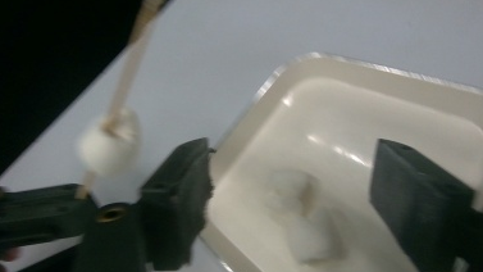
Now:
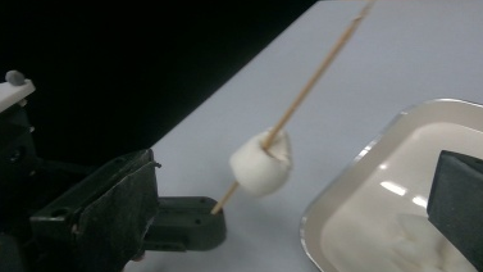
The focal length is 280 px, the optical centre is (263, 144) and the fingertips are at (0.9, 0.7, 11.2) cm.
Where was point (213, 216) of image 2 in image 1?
[80, 200]
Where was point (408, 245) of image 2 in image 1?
[275, 199]
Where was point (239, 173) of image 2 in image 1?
[87, 157]
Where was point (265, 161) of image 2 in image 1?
[109, 142]
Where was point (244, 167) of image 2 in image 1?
[90, 151]
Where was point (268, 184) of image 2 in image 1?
[118, 163]
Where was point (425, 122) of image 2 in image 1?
[301, 78]
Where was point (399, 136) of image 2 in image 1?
[277, 96]
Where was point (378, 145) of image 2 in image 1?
[256, 107]
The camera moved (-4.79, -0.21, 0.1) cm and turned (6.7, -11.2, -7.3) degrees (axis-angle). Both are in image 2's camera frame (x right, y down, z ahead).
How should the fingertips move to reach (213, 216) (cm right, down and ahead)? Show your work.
Same point in image 1: (80, 200)
Lens distortion: small
Without the rotation = (80, 200) rotated by (-6.7, 11.2, 7.3) degrees = (140, 209)
Shift in x = 140 − 213 = -73 px
Pixels from centre = 140 − 263 = -123 px
Depth = (focal length × move right − pixels from centre × move ahead) / shift = (280 × (-4.79) − (-123) × 0.1) / (-73) = (-1341.2 − (-12.3)) / (-73) = -1328.9 / (-73) = 18.2 cm
Right of the camera = (x − centre x) × depth / focal length = (213 − 263) × 18.2 / 280 = -3.2 cm
Down from the camera = (y − centre y) × depth / focal length = (216 − 144) × 18.2 / 280 = 4.7 cm
Offset = (right, down, depth) − fingertips = (-3.2, 4.7, 18.2) − (0.9, 0.7, 11.2) = (-4.1, 4.0, 7.0) cm
Between the fingers? no
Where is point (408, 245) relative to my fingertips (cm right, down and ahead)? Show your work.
Same point in image 1: (275, 199)
Lens distortion: small
Without the rotation = (275, 199) rotated by (-6.7, 11.2, 7.3) degrees = (322, 241)
Shift in x = 322 − 408 = -86 px
Pixels from centre = 322 − 263 = 59 px
Depth = (focal length × move right − pixels from centre × move ahead) / shift = (280 × (-4.79) − 59 × 0.1) / (-86) = (-1341.2 − 5.9) / (-86) = -1347.1 / (-86) = 15.7 cm
Right of the camera = (x − centre x) × depth / focal length = (408 − 263) × 15.7 / 280 = 8.1 cm
Down from the camera = (y − centre y) × depth / focal length = (245 − 144) × 15.7 / 280 = 5.7 cm
Offset = (right, down, depth) − fingertips = (8.1, 5.7, 15.7) − (0.9, 0.7, 11.2) = (7.2, 5.0, 4.5) cm
Between the fingers? no
